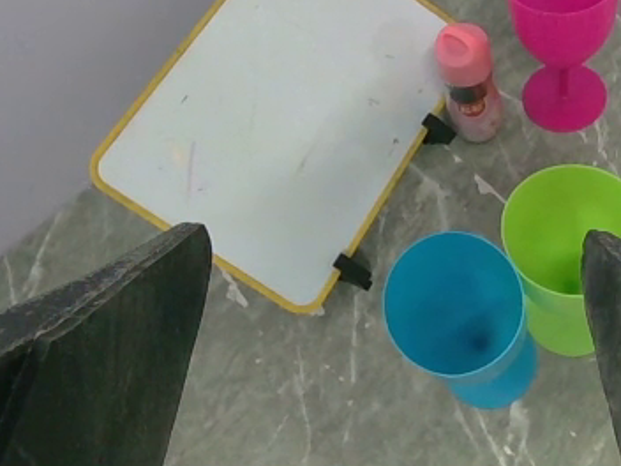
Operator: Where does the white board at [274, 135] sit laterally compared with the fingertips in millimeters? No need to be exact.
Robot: 109 mm left, roughly.
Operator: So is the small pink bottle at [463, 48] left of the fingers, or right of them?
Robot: Right for the small pink bottle at [463, 48].
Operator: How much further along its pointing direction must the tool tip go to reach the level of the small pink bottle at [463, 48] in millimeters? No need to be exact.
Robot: 316 mm or so.
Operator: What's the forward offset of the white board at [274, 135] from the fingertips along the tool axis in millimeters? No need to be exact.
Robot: 301 mm from the fingertips.
